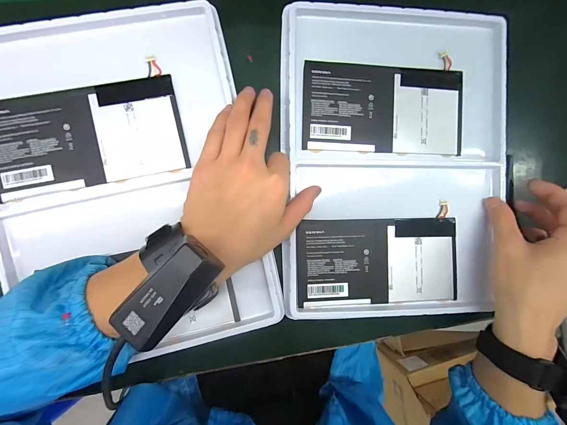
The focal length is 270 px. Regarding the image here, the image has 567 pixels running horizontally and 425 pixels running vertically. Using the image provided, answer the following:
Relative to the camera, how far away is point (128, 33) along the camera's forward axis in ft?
0.84

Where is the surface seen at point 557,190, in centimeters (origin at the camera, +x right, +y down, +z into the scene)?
(26.3, -2.1, 26.3)

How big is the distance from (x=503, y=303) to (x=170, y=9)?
421 mm

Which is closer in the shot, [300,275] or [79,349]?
[79,349]

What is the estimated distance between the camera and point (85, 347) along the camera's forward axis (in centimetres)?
19.3

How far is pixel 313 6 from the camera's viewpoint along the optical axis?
0.28 meters

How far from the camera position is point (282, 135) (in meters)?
0.29

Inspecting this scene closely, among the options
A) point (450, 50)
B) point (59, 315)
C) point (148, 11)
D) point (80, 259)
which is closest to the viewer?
point (59, 315)

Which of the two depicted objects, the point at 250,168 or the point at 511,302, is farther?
the point at 511,302

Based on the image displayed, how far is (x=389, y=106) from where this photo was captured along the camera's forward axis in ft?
0.96

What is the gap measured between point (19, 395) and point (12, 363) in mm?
27

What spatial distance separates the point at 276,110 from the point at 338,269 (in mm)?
181

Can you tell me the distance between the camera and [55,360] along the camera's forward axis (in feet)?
0.60

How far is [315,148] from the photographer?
289mm

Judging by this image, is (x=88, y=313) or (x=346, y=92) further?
(x=346, y=92)

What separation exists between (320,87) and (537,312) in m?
0.29

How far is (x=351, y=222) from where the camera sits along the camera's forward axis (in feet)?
0.96

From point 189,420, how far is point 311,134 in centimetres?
30.1

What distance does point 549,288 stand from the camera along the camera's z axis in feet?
0.76

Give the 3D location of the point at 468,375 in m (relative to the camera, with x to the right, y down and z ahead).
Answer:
(0.197, 0.173, 0.291)

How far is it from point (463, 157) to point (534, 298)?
0.490 ft

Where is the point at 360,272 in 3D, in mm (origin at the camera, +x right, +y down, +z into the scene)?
(82, 64, 292)

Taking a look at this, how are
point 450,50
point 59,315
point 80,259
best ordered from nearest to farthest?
1. point 59,315
2. point 80,259
3. point 450,50
